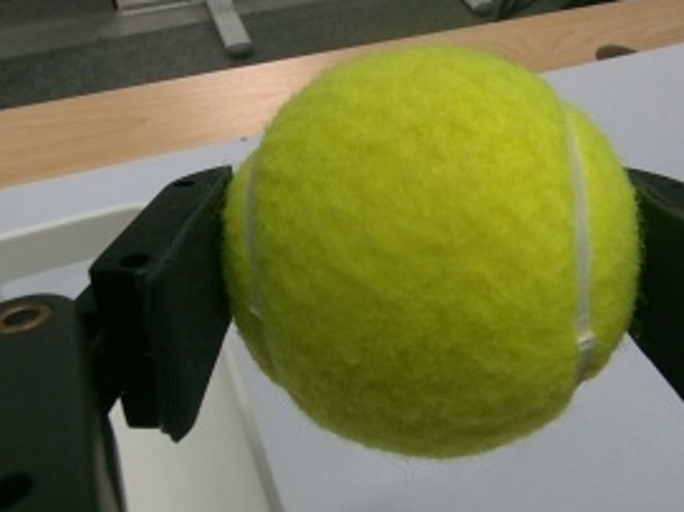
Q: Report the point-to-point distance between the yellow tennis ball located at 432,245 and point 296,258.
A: 1.6 cm
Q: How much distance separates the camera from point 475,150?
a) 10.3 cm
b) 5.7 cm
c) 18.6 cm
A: b
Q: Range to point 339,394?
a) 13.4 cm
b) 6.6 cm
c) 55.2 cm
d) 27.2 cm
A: b
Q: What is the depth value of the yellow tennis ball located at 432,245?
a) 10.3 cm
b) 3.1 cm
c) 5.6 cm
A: c
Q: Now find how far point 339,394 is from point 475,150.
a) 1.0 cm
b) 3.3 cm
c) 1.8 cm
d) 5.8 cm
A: b
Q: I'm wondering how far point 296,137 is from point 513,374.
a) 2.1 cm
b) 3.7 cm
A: b
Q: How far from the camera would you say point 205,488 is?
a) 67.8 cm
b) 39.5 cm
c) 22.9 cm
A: c
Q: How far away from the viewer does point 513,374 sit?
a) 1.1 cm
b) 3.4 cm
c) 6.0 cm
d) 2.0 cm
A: c
